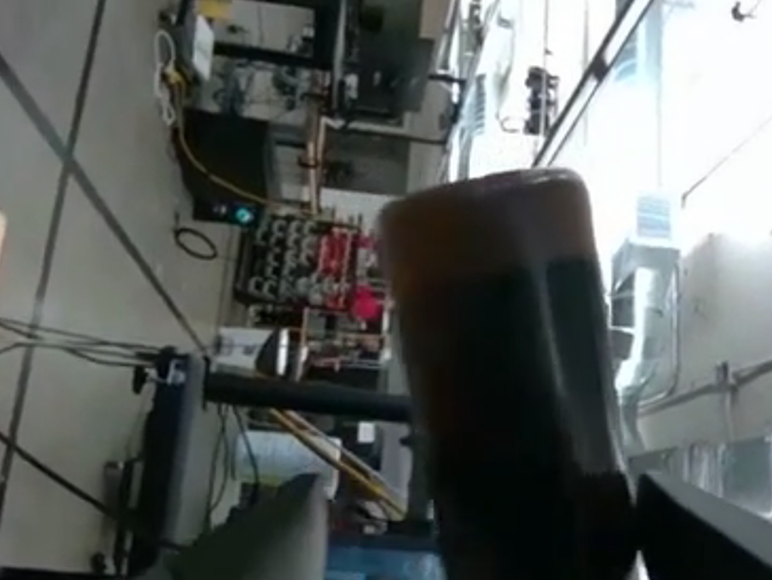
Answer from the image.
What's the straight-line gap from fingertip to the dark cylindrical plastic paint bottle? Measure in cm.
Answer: 2.1 cm
